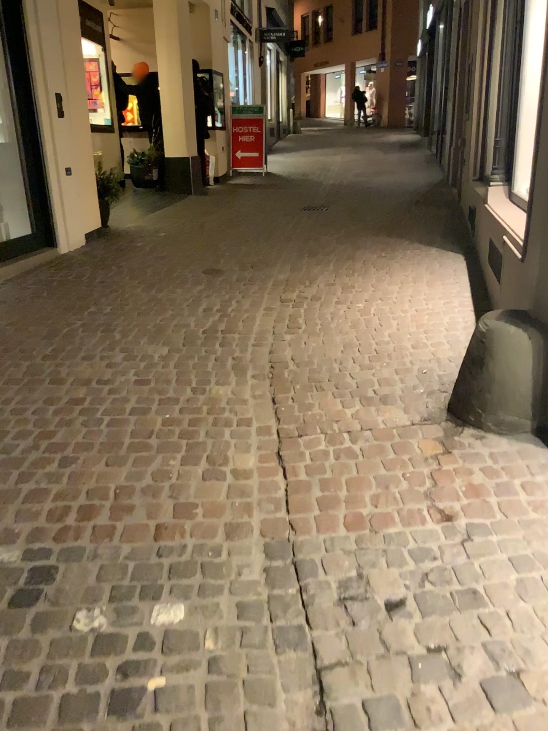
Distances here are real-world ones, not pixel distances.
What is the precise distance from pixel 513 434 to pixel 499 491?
0.40 meters

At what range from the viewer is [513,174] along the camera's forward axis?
14.1 feet

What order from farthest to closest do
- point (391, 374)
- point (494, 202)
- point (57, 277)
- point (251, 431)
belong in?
point (57, 277), point (494, 202), point (391, 374), point (251, 431)

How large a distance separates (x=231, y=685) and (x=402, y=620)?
0.50m

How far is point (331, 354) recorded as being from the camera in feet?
11.1

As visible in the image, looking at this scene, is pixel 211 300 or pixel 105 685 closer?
pixel 105 685

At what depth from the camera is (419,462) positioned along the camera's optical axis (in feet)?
7.80

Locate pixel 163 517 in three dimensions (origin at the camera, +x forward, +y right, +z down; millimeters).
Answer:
(2127, -388, 561)

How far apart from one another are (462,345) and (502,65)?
2.63 m

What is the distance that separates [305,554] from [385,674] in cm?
49

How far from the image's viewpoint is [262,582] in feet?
6.04

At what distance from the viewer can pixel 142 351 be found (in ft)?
11.5

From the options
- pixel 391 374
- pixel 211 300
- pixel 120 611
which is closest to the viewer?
pixel 120 611

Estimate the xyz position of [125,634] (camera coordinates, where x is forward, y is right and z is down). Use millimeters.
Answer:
(1644, -400, 751)

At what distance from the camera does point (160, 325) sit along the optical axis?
388cm

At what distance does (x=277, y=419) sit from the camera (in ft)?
9.10

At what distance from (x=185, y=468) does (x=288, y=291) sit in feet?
7.64

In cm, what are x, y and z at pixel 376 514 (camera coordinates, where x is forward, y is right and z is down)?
(211, 36, 55)

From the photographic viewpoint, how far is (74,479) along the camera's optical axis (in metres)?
2.32

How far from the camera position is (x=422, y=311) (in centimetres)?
387

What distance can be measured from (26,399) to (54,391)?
14 cm

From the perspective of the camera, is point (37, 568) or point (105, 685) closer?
point (105, 685)

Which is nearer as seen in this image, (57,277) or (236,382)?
(236,382)
